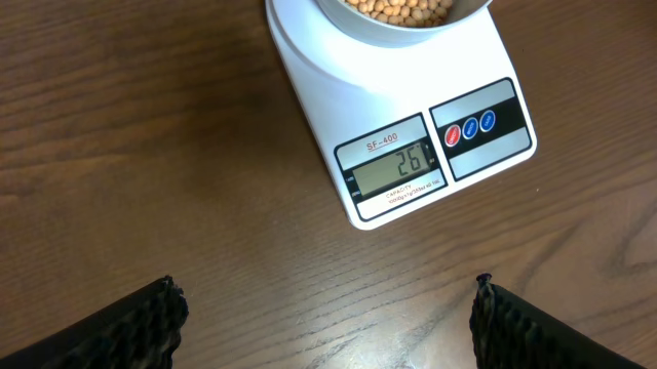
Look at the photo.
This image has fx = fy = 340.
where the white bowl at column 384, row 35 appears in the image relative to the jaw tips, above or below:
above
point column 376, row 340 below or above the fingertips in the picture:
below
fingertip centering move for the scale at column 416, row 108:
5.9 centimeters to the right; 1.9 centimeters up
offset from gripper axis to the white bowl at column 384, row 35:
2.9 centimeters to the right; 6.6 centimeters up
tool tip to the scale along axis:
15.9 centimeters
